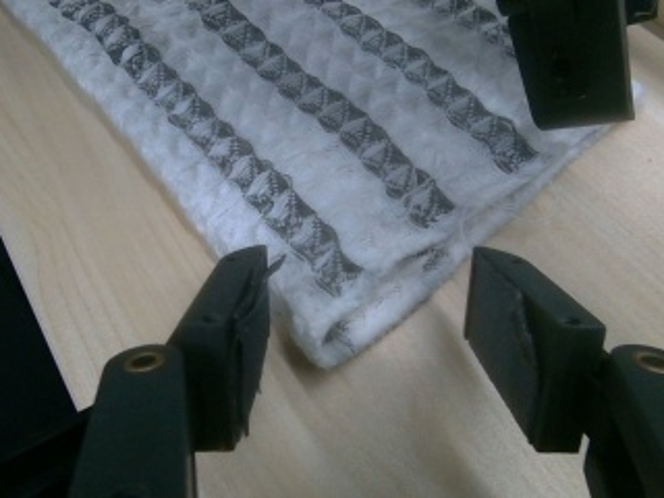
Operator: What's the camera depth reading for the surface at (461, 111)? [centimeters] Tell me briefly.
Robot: Somewhere near 14.7 centimetres.
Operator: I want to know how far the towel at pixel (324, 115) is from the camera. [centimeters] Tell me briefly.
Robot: 14.3 centimetres, roughly.
